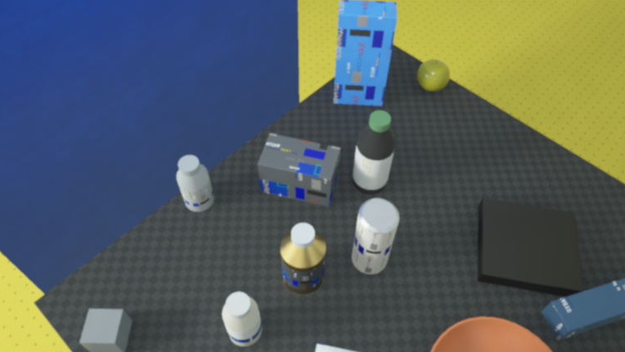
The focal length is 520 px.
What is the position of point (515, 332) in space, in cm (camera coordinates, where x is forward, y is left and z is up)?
(69.6, -27.2, -21.0)

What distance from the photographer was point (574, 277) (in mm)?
742

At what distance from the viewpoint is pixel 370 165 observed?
2.583 feet

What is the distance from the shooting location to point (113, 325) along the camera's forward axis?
680 millimetres

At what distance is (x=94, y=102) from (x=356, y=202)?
0.52 metres

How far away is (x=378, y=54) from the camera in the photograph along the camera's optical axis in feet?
2.83

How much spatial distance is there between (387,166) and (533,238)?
244 millimetres

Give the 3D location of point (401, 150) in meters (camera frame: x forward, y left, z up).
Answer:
(0.907, -0.155, 0.045)

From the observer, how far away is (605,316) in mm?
697

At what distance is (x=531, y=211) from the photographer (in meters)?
0.81

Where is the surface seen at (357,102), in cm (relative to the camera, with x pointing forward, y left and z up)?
(96.1, -8.3, 13.7)

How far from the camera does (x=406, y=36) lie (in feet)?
7.30

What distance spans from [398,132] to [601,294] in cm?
40.7

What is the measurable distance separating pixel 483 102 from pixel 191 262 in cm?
60.2

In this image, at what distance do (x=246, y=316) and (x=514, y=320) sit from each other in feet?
1.24

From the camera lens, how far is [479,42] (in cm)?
220.8

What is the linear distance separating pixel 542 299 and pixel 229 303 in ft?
1.48

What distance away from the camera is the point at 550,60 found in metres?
2.15
